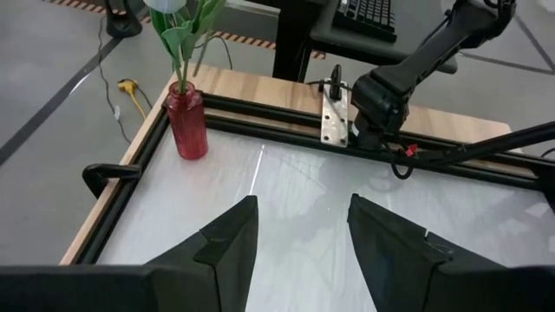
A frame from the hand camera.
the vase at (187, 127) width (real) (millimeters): 50
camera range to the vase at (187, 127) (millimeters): 417
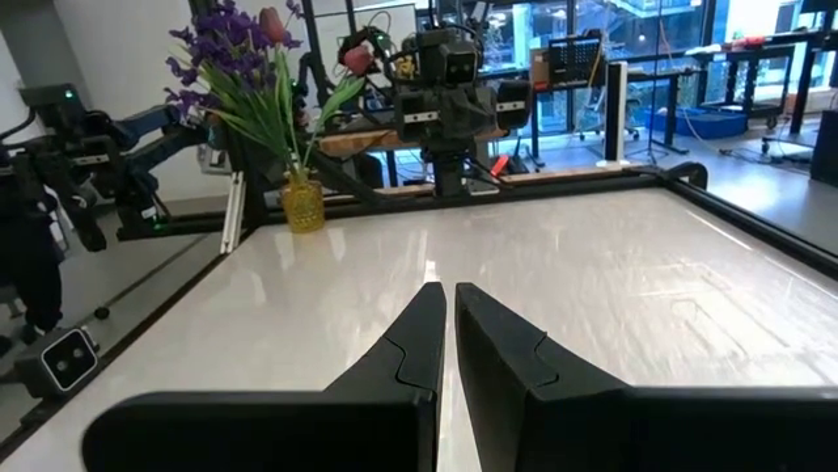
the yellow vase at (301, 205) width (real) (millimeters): 67
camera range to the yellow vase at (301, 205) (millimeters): 713
